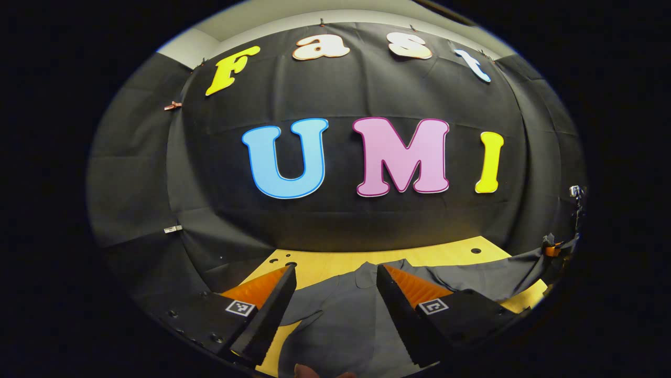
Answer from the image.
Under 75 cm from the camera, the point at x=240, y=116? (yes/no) Yes.
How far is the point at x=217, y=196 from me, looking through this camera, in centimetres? Maybe 63.8 cm.
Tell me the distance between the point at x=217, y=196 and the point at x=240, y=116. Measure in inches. Straight line: 16.3 in.
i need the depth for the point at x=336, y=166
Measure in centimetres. About 58.1 cm.
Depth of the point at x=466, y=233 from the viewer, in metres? It's roughly 0.620 m from the lens.
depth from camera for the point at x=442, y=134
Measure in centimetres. Depth: 49.3 cm.
